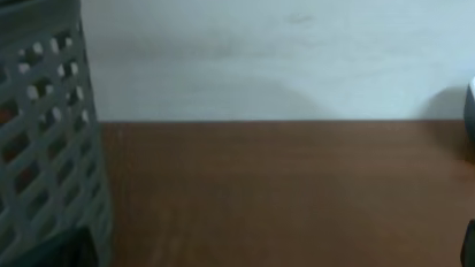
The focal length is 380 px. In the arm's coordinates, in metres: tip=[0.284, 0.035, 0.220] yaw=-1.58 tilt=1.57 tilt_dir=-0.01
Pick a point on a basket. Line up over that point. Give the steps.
Basket: at (10, 180)
Spot straight below the gripper: below the picture
Offset right in the picture: about -0.164 m
Offset up in the picture: about 0.106 m
Picture right, in the arm's axes = (cos(yaw), sin(yaw)) = (cos(-1.58), sin(-1.58)) = (-0.009, -1.000)
Picture up, in the arm's axes = (-sin(yaw), cos(yaw)) = (1.000, -0.009)
Move = offset right * picture right + offset up * picture up = -0.164 * (-0.009, -1.000) + 0.106 * (1.000, -0.009) = (0.107, 0.163) m
Goal = tip + move = (0.284, 0.035) + (0.107, 0.163) = (0.391, 0.198) m
Length of the move = sqrt(0.107^2 + 0.163^2) = 0.195 m
Lined up already (within 0.02 m)? 0.195 >= 0.02, so no
